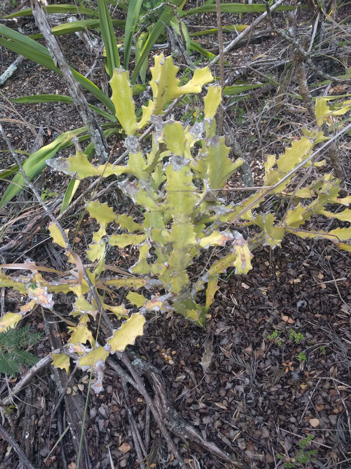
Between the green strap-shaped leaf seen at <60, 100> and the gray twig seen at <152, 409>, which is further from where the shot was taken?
The green strap-shaped leaf
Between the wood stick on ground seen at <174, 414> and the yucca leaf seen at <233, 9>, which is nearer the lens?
The wood stick on ground
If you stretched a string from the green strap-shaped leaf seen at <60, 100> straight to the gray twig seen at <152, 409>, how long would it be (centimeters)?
85.2 centimeters
